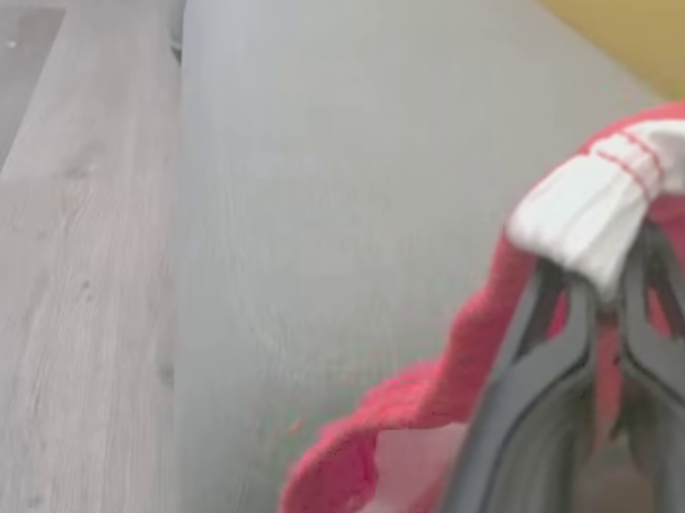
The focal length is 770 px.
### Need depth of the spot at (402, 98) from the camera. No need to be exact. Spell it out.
eighty centimetres

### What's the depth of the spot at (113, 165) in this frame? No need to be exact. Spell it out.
one hundred forty-five centimetres

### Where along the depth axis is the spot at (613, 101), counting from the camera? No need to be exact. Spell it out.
eighty-five centimetres

